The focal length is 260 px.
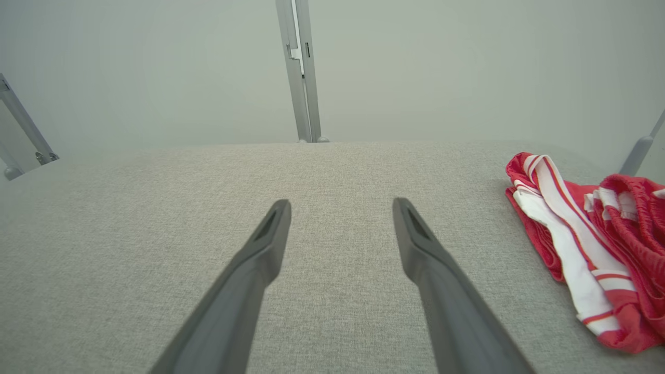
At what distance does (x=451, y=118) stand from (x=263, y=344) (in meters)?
0.74

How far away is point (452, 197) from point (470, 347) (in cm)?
26.5

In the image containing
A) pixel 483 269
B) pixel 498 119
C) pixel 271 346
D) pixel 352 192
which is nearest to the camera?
pixel 271 346

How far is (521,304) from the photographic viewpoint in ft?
0.62

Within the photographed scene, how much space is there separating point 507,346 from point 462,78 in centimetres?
76.2

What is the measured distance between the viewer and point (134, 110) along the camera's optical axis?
2.635ft

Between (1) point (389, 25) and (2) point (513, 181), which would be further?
(1) point (389, 25)

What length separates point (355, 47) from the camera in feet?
2.16

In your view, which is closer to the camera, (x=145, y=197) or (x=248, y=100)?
(x=145, y=197)

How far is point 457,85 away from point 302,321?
2.347 ft

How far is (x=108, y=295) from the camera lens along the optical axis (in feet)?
0.72

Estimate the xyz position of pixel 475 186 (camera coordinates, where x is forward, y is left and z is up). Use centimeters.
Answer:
(31.2, -17.7, -0.2)

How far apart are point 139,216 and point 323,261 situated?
9.31 inches

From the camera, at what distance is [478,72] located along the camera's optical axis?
0.66 m

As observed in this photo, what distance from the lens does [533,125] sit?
2.352 ft

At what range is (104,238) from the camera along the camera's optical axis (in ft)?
0.91

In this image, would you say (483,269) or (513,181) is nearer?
(483,269)

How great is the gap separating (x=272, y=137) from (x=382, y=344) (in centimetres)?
72.3

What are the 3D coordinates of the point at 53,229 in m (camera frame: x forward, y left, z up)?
(0.298, 0.341, -0.055)

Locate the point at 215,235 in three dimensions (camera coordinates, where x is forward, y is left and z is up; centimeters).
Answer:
(26.6, 12.0, -5.3)

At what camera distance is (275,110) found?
0.77 m

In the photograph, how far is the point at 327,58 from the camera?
682mm

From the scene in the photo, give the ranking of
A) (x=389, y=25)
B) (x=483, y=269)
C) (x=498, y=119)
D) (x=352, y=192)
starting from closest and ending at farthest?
(x=483, y=269), (x=352, y=192), (x=389, y=25), (x=498, y=119)
